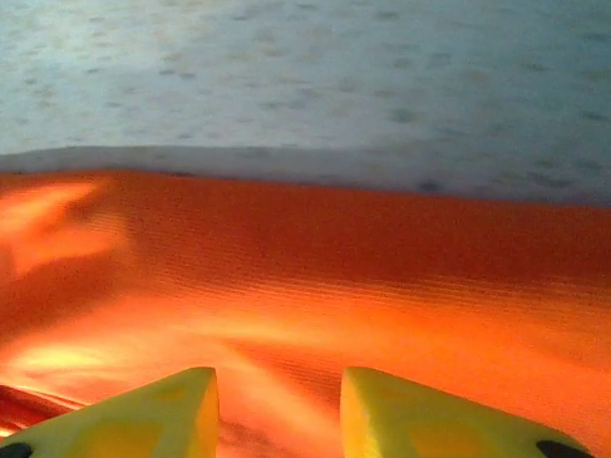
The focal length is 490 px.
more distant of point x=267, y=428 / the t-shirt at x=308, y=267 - point x=267, y=428
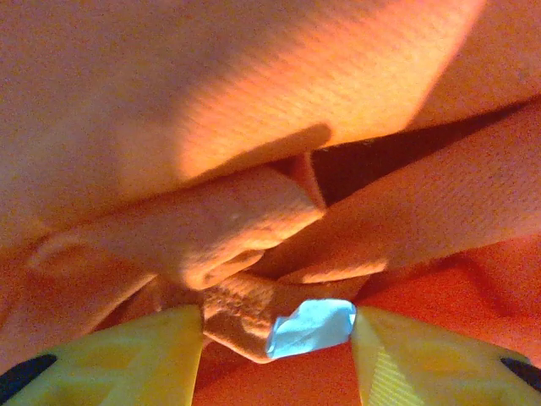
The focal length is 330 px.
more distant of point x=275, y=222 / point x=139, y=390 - point x=275, y=222
